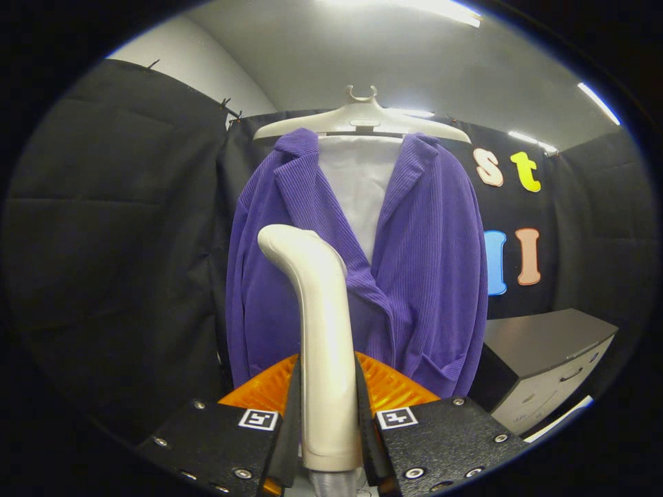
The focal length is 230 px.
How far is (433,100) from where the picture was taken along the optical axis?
1879mm

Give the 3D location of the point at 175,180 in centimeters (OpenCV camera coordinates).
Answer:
(-54.7, -28.2, 62.4)

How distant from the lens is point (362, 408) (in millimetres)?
71

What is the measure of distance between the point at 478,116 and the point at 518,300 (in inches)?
106.10

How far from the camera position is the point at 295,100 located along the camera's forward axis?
2186mm

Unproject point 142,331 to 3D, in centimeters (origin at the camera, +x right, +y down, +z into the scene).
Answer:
(-58.3, 28.7, 46.5)

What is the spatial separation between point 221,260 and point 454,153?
3.595 feet

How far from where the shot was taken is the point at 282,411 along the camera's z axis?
0.070m

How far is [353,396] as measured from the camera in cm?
8.7

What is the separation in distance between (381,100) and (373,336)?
9.500ft

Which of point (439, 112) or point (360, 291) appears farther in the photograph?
point (439, 112)

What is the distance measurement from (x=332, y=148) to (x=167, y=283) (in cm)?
66.6

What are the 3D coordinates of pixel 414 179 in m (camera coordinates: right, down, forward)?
(0.102, -0.097, 0.252)

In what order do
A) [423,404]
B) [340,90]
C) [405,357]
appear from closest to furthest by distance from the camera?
1. [423,404]
2. [405,357]
3. [340,90]

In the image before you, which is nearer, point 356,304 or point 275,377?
point 275,377

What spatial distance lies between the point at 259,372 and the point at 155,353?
55.6cm

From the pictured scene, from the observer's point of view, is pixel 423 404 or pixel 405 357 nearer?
pixel 423 404

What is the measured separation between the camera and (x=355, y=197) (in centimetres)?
28.9

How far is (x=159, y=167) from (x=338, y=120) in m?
0.634

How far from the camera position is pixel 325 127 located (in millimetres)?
316

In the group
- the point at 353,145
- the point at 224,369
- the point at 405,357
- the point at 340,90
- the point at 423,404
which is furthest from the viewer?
the point at 340,90

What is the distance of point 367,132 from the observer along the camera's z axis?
0.306 m

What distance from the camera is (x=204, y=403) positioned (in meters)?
0.057
